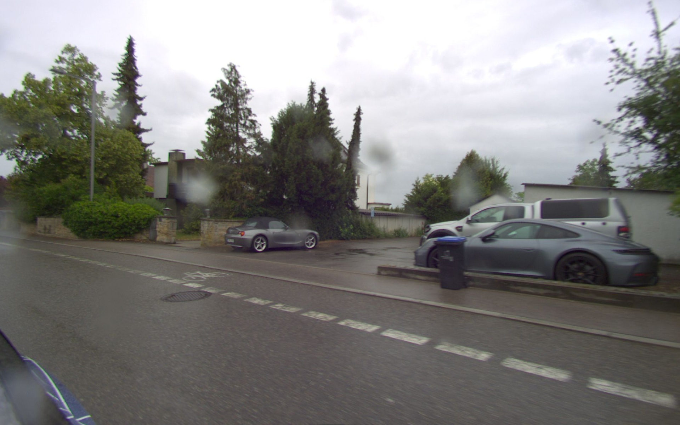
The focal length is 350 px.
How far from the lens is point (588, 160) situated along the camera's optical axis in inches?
1956

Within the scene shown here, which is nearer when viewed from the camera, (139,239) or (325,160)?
(325,160)

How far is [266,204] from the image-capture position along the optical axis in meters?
16.7

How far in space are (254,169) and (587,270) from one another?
40.1 ft

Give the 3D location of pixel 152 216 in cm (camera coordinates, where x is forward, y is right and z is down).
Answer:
(1875, -968, 26)

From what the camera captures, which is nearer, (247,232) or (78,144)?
(247,232)

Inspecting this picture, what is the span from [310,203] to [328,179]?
4.73 ft

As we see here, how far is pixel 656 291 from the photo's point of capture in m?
5.41

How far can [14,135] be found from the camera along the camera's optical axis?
780 inches

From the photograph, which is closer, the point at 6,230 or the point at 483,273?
the point at 483,273

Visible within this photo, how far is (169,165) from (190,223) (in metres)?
8.08

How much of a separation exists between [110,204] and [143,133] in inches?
493

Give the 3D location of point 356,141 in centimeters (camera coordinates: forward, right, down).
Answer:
(1977, 123, -378)

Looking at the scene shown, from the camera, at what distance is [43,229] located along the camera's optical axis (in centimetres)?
2123

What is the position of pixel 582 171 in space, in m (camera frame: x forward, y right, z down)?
(49.45, 34.62, -5.38)

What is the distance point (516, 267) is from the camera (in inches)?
265

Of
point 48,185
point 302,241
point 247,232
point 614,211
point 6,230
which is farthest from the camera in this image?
point 6,230

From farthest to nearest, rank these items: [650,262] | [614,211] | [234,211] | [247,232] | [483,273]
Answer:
[234,211]
[247,232]
[614,211]
[483,273]
[650,262]

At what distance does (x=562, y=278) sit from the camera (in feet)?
20.3

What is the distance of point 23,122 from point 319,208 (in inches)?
642

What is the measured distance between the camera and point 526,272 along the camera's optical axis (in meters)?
6.58

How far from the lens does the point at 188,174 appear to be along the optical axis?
28.5 m

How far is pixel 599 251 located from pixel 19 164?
36.6m
